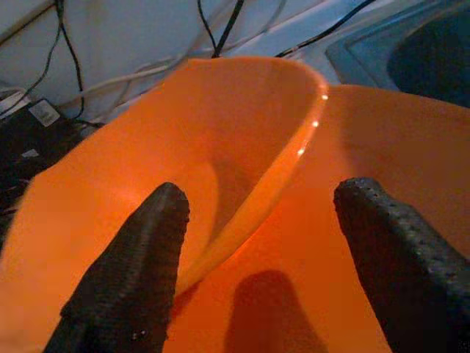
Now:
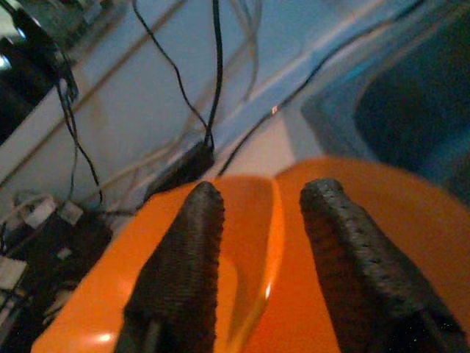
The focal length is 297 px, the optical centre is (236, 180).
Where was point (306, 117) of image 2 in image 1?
[331, 57]
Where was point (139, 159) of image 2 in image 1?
[133, 71]
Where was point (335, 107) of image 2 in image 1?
[367, 51]
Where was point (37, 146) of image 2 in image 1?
[17, 26]
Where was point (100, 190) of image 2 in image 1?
[83, 96]
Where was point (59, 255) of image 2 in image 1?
[24, 155]
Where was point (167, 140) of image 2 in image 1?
[168, 55]
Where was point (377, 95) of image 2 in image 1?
[417, 47]
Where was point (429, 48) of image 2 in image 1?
out of view
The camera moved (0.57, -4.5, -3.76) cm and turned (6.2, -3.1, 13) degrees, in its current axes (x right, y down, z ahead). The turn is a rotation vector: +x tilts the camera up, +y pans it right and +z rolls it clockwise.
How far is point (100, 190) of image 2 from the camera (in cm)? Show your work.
Match in image 1: (83, 96)
Lens distortion: small
Without the rotation = (83, 96) rotated by (-6.2, 3.1, -13) degrees = (95, 164)
Shift in y = 164 - 190 = -26 px
Pixels from centre = 164 - 180 = -16 px
Depth = (focal length × move down - pixels from centre × move ahead) / shift = (297 × (-4.5) - (-16) × (-3.76)) / (-26) = (-1336.5 - 60.16) / (-26) = -1396.66 / (-26) = 53.7 cm
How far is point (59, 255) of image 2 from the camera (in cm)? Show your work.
Match in image 1: (24, 155)
Lens distortion: small
Without the rotation = (24, 155) rotated by (-6.2, 3.1, -13) degrees = (50, 232)
Shift in y = 232 - 255 = -23 px
Pixels from centre = 232 - 180 = 52 px
Depth = (focal length × move down - pixels from centre × move ahead) / shift = (297 × (-4.5) - 52 × (-3.76)) / (-23) = (-1336.5 - (-195.52)) / (-23) = -1140.98 / (-23) = 49.6 cm
